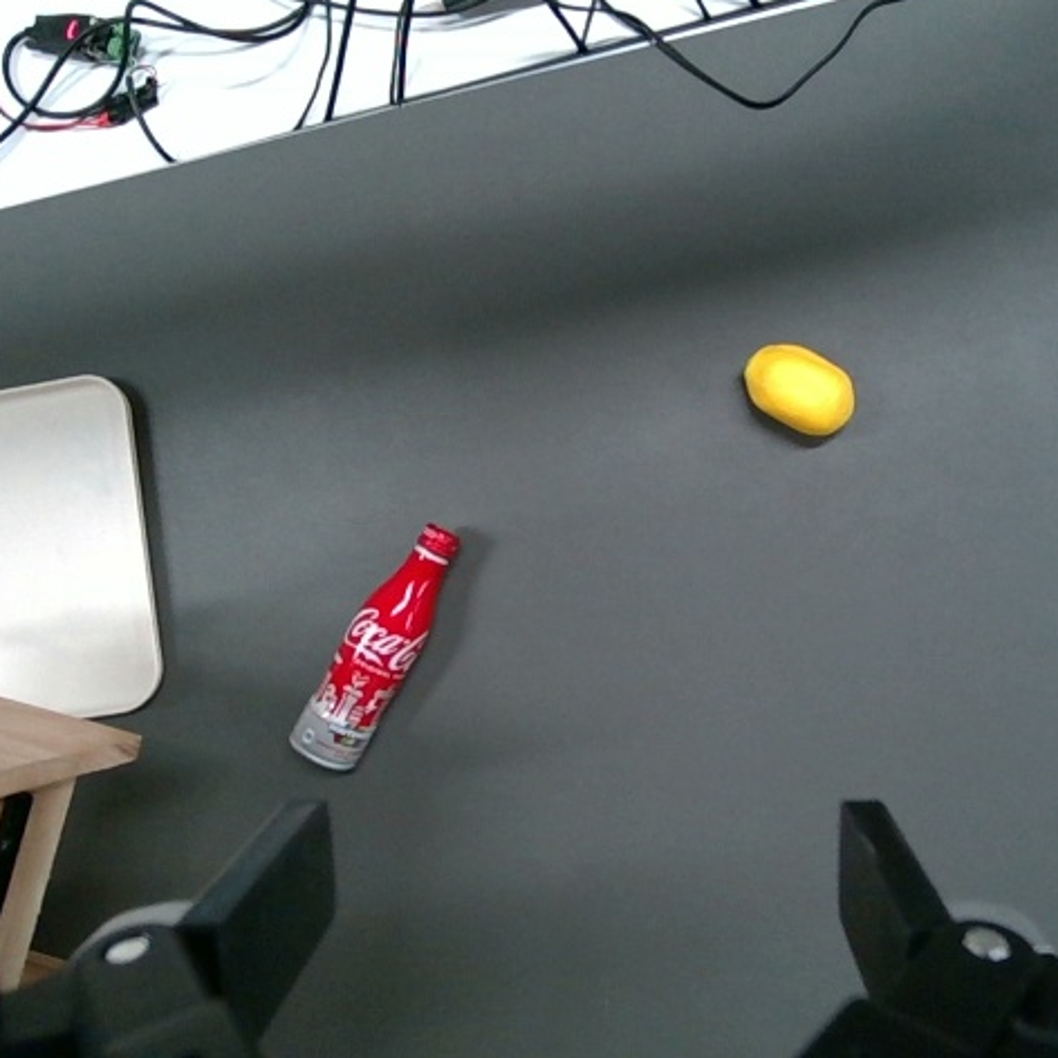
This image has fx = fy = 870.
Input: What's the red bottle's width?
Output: 5.2 centimetres
